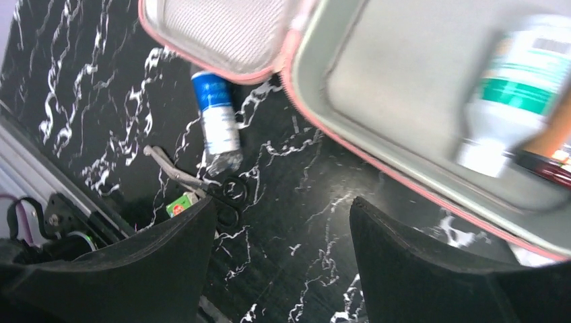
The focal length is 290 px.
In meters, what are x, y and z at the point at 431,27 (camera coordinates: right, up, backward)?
(0.114, 0.107, -0.226)

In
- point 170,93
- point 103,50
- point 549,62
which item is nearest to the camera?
point 549,62

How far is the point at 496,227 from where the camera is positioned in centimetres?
16.4

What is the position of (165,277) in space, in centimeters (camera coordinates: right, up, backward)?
(-3.6, -3.4, -8.6)

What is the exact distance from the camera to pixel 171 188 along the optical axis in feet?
1.146

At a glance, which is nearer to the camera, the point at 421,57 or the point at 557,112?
the point at 557,112

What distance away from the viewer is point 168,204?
33.3 cm

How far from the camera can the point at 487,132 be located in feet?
0.637

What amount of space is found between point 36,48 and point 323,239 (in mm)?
464

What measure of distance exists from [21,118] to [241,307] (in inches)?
16.94

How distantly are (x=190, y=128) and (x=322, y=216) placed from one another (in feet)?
0.571

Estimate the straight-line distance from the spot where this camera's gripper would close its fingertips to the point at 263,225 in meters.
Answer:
0.170

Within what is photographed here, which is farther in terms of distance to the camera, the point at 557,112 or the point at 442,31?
the point at 442,31

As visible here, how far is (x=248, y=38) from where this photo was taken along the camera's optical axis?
0.703ft

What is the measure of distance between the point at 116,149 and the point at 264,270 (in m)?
0.243

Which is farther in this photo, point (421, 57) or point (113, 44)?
point (113, 44)

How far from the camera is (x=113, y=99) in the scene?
36.3 centimetres

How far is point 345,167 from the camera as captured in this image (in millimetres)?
273

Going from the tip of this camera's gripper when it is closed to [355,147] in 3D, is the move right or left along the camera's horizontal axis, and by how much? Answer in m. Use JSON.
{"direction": "right", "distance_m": 0.053}

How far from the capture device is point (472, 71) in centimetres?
22.1

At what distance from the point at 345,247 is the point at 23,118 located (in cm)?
49.9

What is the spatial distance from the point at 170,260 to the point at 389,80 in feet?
0.719

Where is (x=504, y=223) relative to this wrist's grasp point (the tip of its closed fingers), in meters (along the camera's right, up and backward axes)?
(0.131, -0.016, -0.014)

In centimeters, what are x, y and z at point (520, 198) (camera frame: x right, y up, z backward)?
(18.0, -2.6, -22.2)

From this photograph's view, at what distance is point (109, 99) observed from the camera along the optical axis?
1.200 ft

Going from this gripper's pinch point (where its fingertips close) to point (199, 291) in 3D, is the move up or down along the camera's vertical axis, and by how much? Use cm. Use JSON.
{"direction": "down", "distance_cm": 3.4}

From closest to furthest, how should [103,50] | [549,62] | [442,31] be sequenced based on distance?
1. [549,62]
2. [442,31]
3. [103,50]
